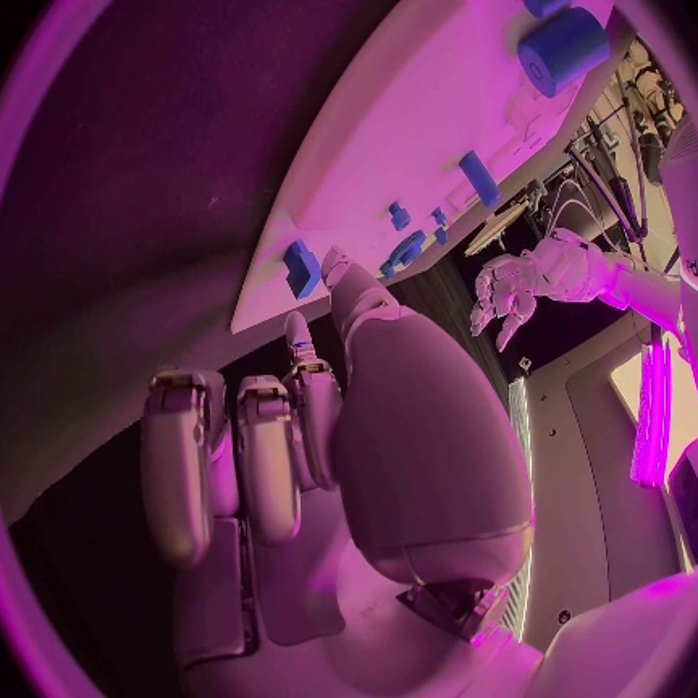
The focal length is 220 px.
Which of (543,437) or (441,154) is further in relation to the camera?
(543,437)

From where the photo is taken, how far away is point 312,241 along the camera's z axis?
0.146 meters

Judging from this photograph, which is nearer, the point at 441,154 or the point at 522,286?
the point at 441,154

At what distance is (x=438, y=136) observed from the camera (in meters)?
0.096

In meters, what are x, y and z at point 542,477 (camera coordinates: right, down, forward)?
(1.616, 0.859, 1.262)

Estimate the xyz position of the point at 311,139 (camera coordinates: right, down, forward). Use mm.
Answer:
(-17, -72, 77)

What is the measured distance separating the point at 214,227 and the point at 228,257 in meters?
0.027

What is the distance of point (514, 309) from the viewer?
0.321m

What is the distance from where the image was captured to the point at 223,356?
231 mm

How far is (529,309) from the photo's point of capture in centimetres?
30.9

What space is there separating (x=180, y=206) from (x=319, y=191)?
0.060 meters

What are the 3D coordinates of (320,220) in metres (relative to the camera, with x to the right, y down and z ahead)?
(-0.015, -0.055, 0.109)

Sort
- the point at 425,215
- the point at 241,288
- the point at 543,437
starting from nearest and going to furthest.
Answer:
the point at 241,288, the point at 425,215, the point at 543,437

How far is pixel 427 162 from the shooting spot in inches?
4.60

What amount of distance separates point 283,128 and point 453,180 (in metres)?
0.169

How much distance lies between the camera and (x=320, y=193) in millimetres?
90

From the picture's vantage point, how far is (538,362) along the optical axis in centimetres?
223.9

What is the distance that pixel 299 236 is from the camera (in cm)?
13.3

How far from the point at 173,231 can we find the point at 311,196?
64mm

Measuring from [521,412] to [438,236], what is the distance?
2644 mm

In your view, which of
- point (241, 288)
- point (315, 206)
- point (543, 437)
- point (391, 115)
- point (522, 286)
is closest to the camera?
point (391, 115)

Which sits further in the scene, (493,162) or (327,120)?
(493,162)

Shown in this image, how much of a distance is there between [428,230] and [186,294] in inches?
12.37
